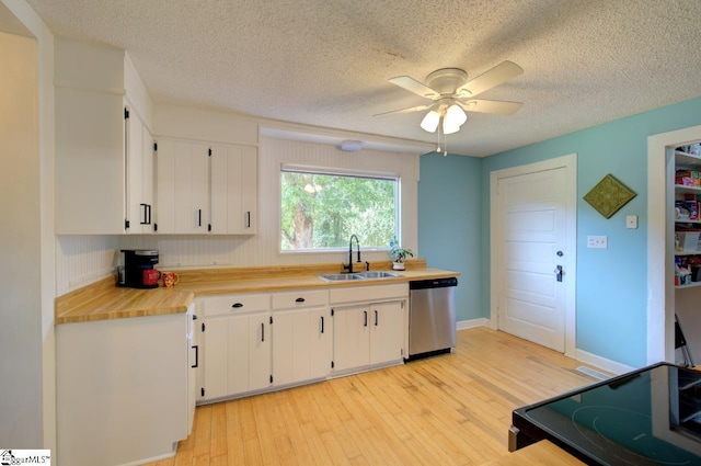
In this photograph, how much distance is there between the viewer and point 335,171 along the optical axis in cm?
344

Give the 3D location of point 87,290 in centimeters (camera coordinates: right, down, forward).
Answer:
(-171, 37, 197)

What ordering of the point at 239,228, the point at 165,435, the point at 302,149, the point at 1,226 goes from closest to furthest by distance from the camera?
the point at 1,226 → the point at 165,435 → the point at 239,228 → the point at 302,149

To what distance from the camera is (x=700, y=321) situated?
313cm

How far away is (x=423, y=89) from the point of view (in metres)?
1.74

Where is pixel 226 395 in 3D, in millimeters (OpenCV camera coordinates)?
(-954, 1244, 2330)

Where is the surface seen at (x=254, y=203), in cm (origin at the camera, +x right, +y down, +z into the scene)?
(-87, -27, 276)

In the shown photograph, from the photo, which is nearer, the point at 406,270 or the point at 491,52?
the point at 491,52

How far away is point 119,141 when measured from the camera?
178cm

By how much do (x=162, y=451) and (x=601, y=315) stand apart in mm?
3769

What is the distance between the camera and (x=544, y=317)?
3.48 meters

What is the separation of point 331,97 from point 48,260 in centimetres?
199

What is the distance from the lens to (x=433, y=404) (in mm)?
2348

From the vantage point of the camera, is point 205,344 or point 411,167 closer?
point 205,344

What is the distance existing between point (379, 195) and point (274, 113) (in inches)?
62.4

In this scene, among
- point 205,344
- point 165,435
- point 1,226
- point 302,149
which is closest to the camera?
point 1,226

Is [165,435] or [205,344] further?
[205,344]

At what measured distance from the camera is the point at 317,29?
156 cm

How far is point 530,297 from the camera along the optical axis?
364 cm

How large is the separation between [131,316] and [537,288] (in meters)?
3.90

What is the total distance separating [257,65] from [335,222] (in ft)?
6.11

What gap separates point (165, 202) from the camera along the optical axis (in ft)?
8.00

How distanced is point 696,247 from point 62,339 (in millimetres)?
4971
